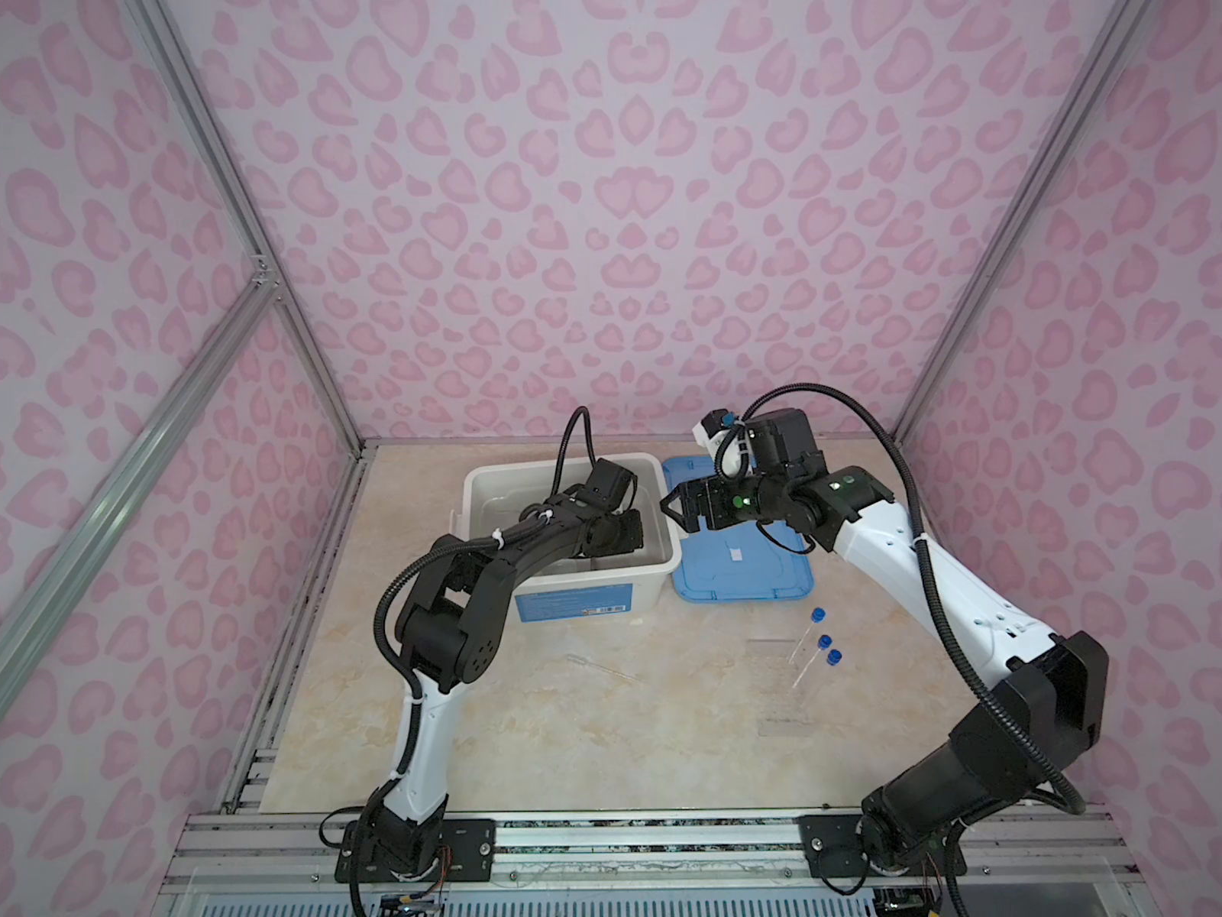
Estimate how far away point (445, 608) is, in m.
0.582
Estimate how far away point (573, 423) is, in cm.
82.1
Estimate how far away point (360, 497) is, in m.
1.151
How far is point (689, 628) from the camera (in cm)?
95.2
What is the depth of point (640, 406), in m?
1.209
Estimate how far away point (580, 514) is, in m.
0.741
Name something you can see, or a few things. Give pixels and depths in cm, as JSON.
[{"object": "clear test tube rack", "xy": [806, 666], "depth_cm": 83.2}, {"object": "clear plastic pipette", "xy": [573, 657], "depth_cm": 92.4}]
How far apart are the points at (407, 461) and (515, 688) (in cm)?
55.5
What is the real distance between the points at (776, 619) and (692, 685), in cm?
19.4
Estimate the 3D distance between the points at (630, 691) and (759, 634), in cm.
23.8
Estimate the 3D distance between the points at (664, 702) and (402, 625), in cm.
46.2
